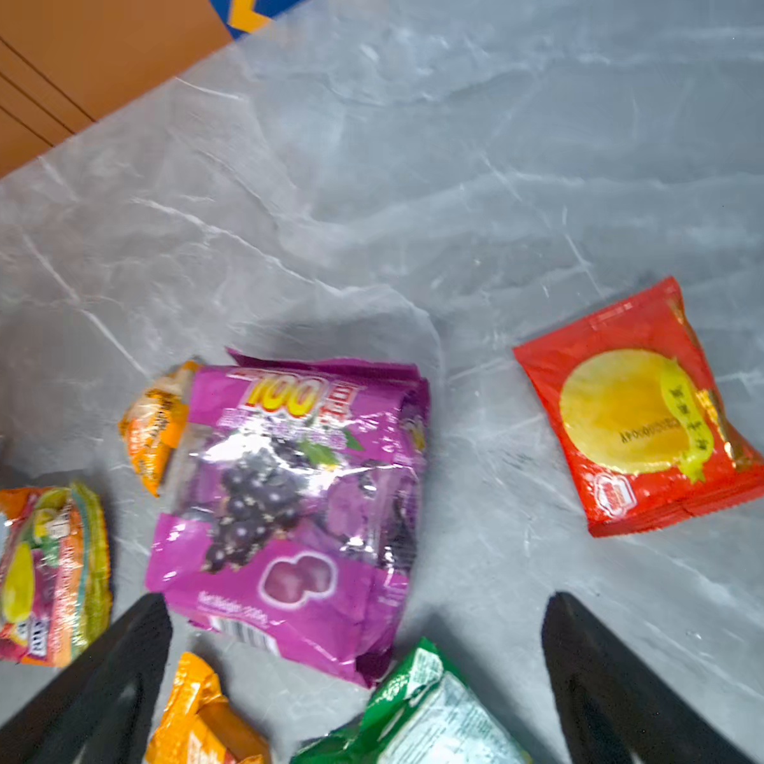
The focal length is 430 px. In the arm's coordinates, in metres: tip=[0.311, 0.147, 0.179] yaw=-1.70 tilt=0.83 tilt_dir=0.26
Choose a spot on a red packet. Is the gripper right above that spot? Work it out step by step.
Red packet: at (663, 465)
Spot straight below the gripper: (469, 551)
Error right in the image ≈ 0.096 m
Error up in the image ≈ 0.041 m
Image right, in the arm's axes = (cos(yaw), sin(yaw)) = (cos(-1.70), sin(-1.70)) = (-0.129, -0.992)
Image up, in the arm's axes = (-sin(yaw), cos(yaw)) = (0.992, -0.129)
Move = error right * image right + error up * image up = 0.096 * (-0.129, -0.992) + 0.041 * (0.992, -0.129) = (0.028, -0.101) m
Goal = tip + move = (0.311, 0.147) + (0.028, -0.101) = (0.339, 0.046) m
Distance to move = sqrt(0.028^2 + (-0.101)^2) = 0.105 m
Lined up (within 0.02 m)? 0.105 >= 0.02, so no
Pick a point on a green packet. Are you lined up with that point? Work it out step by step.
Green packet: at (426, 720)
Spot straight below the gripper: (469, 551)
Error right in the image ≈ -0.021 m
Error up in the image ≈ -0.069 m
Image right, in the arm's axes = (cos(yaw), sin(yaw)) = (cos(-1.70), sin(-1.70)) = (-0.129, -0.992)
Image up, in the arm's axes = (-sin(yaw), cos(yaw)) = (0.992, -0.129)
Move = error right * image right + error up * image up = -0.021 * (-0.129, -0.992) + (-0.069) * (0.992, -0.129) = (-0.066, 0.030) m
Goal = tip + move = (0.311, 0.147) + (-0.066, 0.030) = (0.245, 0.177) m
Distance to move = sqrt((-0.066)^2 + 0.030^2) = 0.072 m
Lined up (within 0.02 m)? 0.072 >= 0.02, so no
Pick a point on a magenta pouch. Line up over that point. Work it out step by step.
Magenta pouch: at (286, 529)
Spot straight below the gripper: (469, 551)
Error right in the image ≈ -0.088 m
Error up in the image ≈ 0.012 m
Image right, in the arm's axes = (cos(yaw), sin(yaw)) = (cos(-1.70), sin(-1.70)) = (-0.129, -0.992)
Image up, in the arm's axes = (-sin(yaw), cos(yaw)) = (0.992, -0.129)
Move = error right * image right + error up * image up = -0.088 * (-0.129, -0.992) + 0.012 * (0.992, -0.129) = (0.023, 0.086) m
Goal = tip + move = (0.311, 0.147) + (0.023, 0.086) = (0.334, 0.233) m
Distance to move = sqrt(0.023^2 + 0.086^2) = 0.089 m
Lined up already (within 0.02 m)? 0.089 >= 0.02, so no
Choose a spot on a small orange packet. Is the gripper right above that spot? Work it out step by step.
Small orange packet: at (200, 733)
Spot straight below the gripper: (469, 551)
Error right in the image ≈ -0.162 m
Error up in the image ≈ -0.100 m
Image right, in the arm's axes = (cos(yaw), sin(yaw)) = (cos(-1.70), sin(-1.70)) = (-0.129, -0.992)
Image up, in the arm's axes = (-sin(yaw), cos(yaw)) = (0.992, -0.129)
Move = error right * image right + error up * image up = -0.162 * (-0.129, -0.992) + (-0.100) * (0.992, -0.129) = (-0.078, 0.174) m
Goal = tip + move = (0.311, 0.147) + (-0.078, 0.174) = (0.233, 0.321) m
Distance to move = sqrt((-0.078)^2 + 0.174^2) = 0.191 m
Lined up (within 0.02 m)? 0.191 >= 0.02, so no
